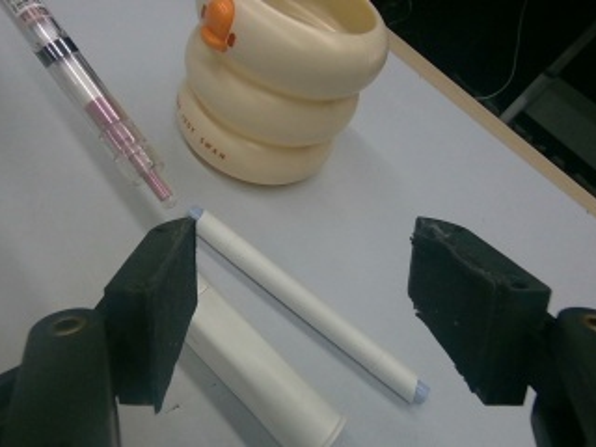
Operator: Is point (451, 200) nearer than 40 centimetres to the camera or not? (Y/N)
Robot: Y
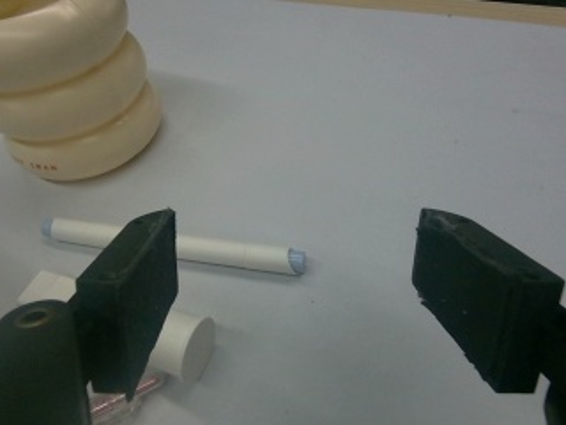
Operator: Is point (126, 46) nearer than 53 centimetres to the camera or not? (Y/N)
Robot: Y
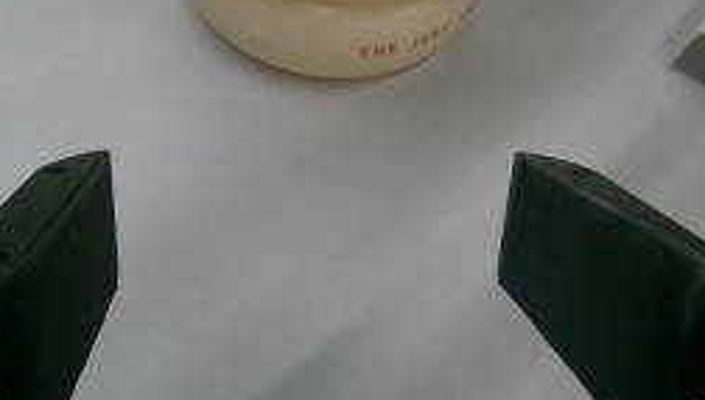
Operator: Is point (465, 43) nearer than 40 centimetres to the camera or not? (Y/N)
Robot: Y
